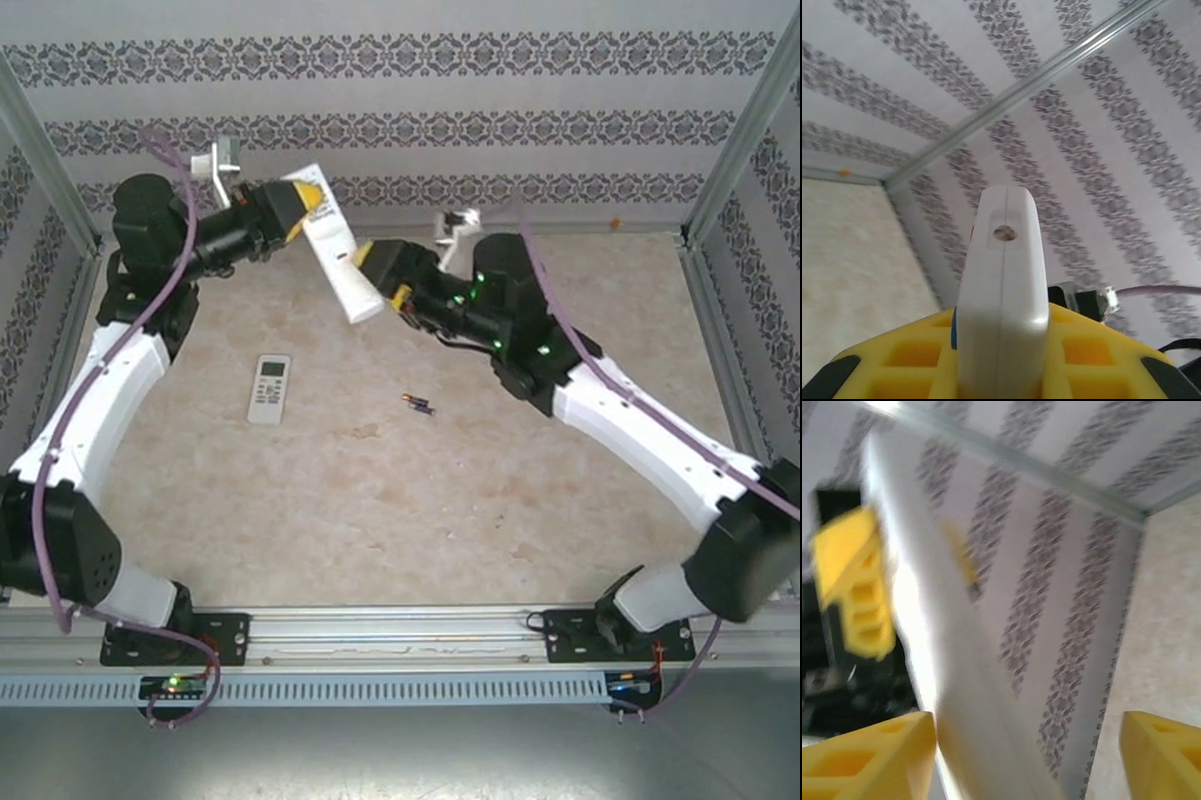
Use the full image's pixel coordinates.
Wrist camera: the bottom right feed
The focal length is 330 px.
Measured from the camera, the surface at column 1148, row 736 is 7 cm away.
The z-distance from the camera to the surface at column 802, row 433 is 64 cm.
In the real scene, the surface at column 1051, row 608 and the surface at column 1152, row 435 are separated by 38 cm, point to point.
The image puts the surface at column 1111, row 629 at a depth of 75 cm.
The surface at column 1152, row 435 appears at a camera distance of 55 cm.
